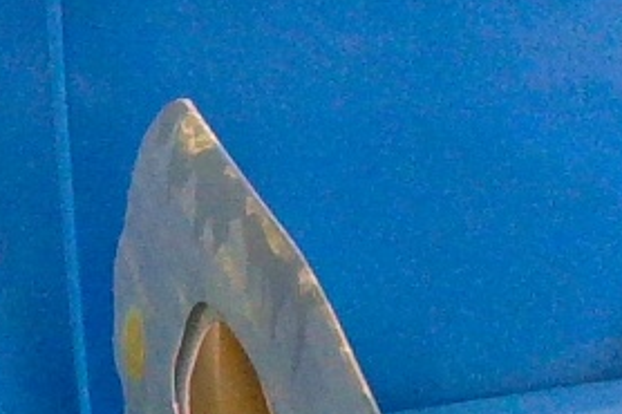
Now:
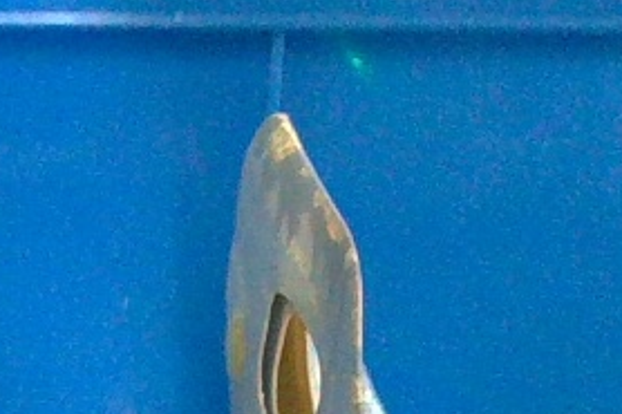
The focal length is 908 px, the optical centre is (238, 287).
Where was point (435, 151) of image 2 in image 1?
[265, 67]
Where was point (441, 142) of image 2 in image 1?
[271, 56]
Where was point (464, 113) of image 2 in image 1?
[294, 20]
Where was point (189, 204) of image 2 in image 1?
out of view
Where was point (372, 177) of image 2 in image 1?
hidden
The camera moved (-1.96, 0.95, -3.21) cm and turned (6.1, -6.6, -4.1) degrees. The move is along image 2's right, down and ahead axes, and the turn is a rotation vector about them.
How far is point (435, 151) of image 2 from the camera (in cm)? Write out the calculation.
Same point in image 1: (265, 67)
Lens distortion: small
Corrected for the turn = (265, 67) rotated by (-6.1, 6.6, 4.1) degrees = (381, 172)
Disparity in x = 381 - 435 = -54 px
Pixels from centre = 381 - 238 = 143 px
Depth = (focal length * move right - pixels from centre * move ahead) / disparity = (908 * (-1.96) - 143 * (-3.21)) / (-54) = (-1779.68 - (-459.03)) / (-54) = -1320.65 / (-54) = 24.5 cm
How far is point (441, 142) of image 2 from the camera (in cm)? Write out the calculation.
Same point in image 1: (271, 56)
Lens distortion: small
Corrected for the turn = (271, 56) rotated by (-6.1, 6.6, 4.1) degrees = (388, 161)
Disparity in x = 388 - 441 = -53 px
Pixels from centre = 388 - 238 = 150 px
Depth = (focal length * move right - pixels from centre * move ahead) / disparity = (908 * (-1.96) - 150 * (-3.21)) / (-53) = (-1779.68 - (-481.5)) / (-53) = -1298.18 / (-53) = 24.5 cm
